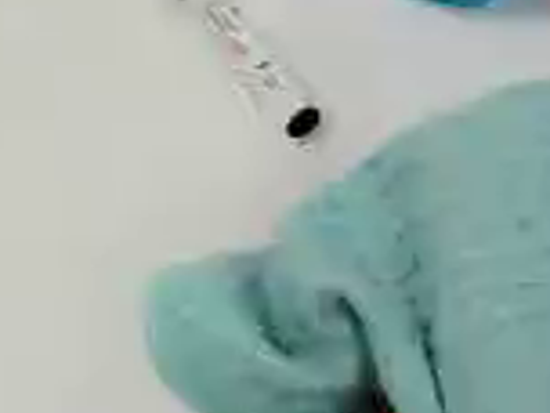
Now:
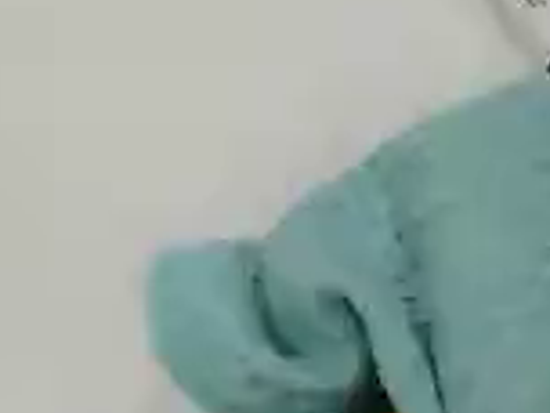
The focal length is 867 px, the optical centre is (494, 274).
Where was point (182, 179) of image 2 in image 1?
[23, 236]
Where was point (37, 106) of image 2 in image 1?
out of view
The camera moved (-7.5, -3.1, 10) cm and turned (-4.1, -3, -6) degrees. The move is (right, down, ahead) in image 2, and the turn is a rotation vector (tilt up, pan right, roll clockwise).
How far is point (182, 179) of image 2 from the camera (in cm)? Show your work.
Match in image 1: (23, 236)
Lens distortion: small
Without the rotation = (23, 236) rotated by (4.1, 3, 6) degrees = (86, 130)
Parallax in x = 86 - 182 = -96 px
Pixels from centre = 86 - 494 = -408 px
Depth = (focal length × move right - pixels from centre × move ahead) / parallax = (867 × (-7.5) - (-408) × 10) / (-96) = (-6502.5 - (-4080)) / (-96) = -2422.5 / (-96) = 25.2 cm
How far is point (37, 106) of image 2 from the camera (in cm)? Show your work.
Match in image 1: out of view, so can't triangulate
Depth by eye ≈ 25.6 cm
